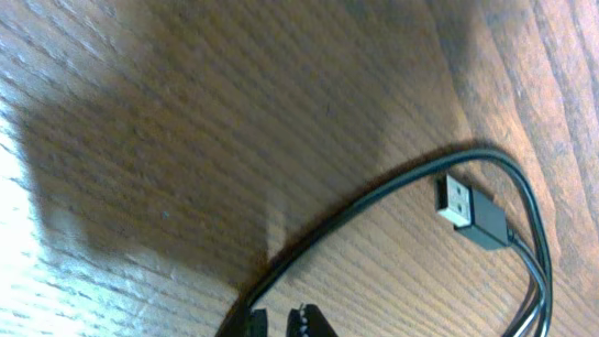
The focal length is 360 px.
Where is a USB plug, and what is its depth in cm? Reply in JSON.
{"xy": [466, 207], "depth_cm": 11.7}
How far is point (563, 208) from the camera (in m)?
0.146
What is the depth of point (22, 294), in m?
0.082
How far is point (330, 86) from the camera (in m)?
0.088
